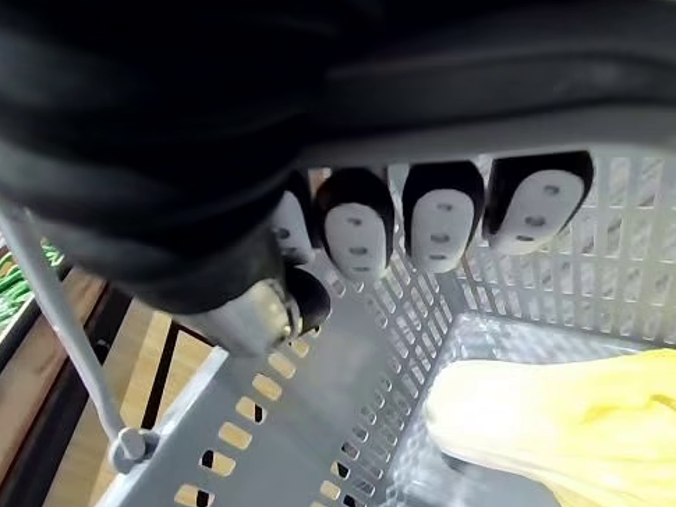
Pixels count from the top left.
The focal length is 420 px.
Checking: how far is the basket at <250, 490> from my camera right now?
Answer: 7.1 in.
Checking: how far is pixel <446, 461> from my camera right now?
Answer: 11.1 in.
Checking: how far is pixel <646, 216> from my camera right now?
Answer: 8.4 in.
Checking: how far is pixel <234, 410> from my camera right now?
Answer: 6.7 in.
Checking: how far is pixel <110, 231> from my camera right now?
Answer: 2.5 in.
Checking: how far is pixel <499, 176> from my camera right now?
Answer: 3.4 in.
